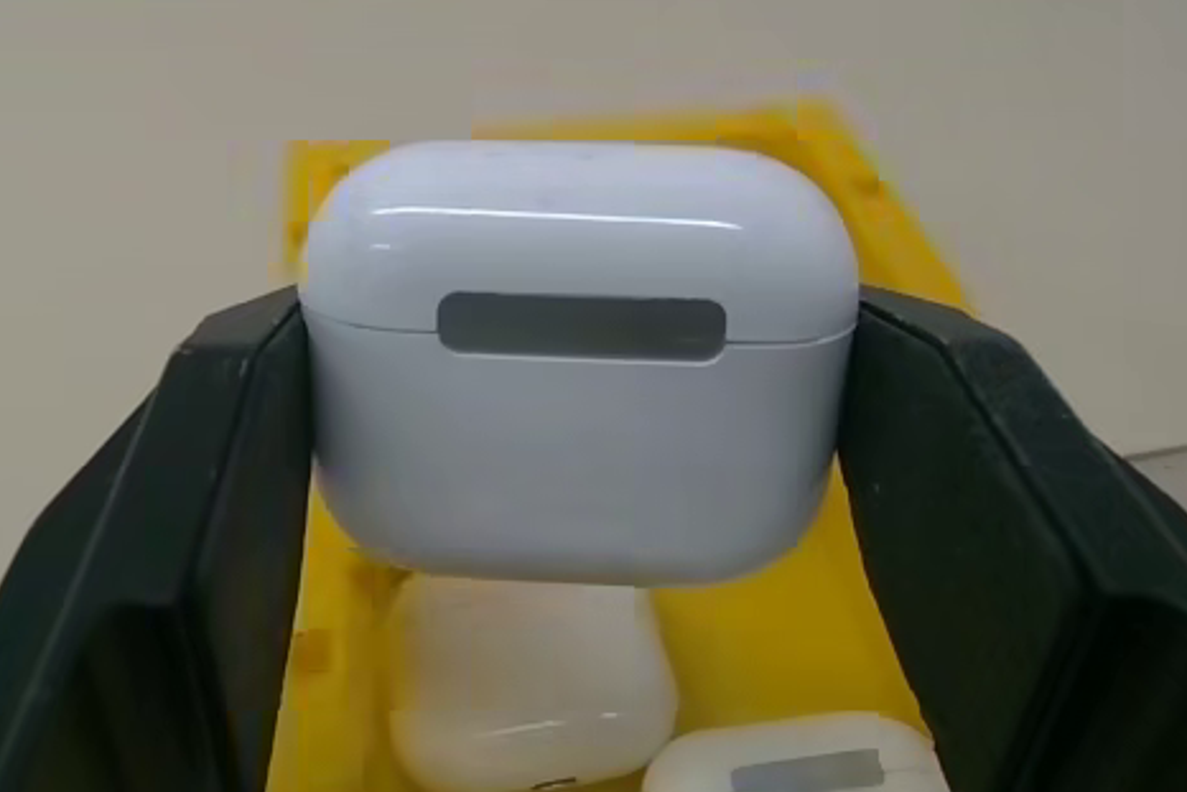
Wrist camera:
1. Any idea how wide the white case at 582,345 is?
4.5 cm
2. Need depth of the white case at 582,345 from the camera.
8.5 cm
